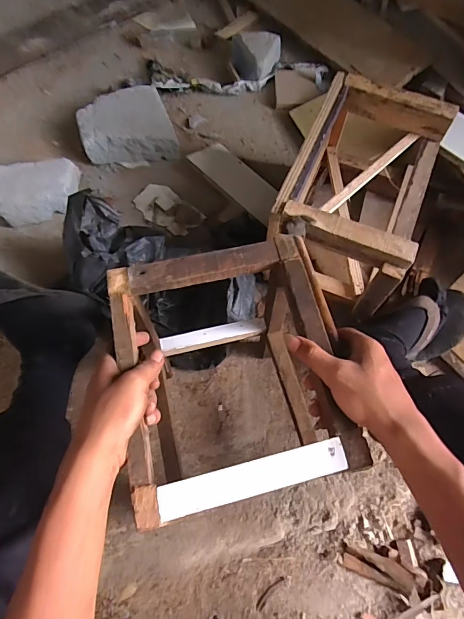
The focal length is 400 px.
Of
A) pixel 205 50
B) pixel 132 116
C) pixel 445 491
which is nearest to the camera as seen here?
pixel 445 491

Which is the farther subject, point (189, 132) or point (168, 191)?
point (189, 132)

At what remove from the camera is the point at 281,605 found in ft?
2.050

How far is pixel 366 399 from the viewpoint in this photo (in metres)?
0.359

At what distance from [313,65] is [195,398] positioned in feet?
3.017

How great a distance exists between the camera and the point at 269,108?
3.333 feet

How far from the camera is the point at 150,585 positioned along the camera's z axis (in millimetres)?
627

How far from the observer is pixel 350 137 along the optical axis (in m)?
0.904

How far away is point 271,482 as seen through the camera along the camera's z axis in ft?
1.185

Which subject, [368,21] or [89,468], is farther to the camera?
[368,21]

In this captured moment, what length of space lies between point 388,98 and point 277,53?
0.495 m

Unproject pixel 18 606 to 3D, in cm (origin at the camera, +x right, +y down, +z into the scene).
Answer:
(-14.7, 20.4, 27.8)

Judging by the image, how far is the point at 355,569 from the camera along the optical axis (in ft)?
2.120

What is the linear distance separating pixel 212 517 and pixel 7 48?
125.0cm

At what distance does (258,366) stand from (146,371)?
0.384 meters

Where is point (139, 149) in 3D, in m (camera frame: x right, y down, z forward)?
(-0.212, -0.367, 0.925)

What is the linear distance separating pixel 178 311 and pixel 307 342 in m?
0.403

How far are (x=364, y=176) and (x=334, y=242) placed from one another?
0.163 metres

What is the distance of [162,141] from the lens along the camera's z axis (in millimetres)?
916

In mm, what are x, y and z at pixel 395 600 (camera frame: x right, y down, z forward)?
(252, 450, 623)

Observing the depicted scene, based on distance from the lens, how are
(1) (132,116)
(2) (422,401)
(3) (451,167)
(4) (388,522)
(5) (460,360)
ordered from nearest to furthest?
(2) (422,401) < (4) (388,522) < (5) (460,360) < (3) (451,167) < (1) (132,116)

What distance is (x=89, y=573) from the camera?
1.003 feet

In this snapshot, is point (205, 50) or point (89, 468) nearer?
point (89, 468)
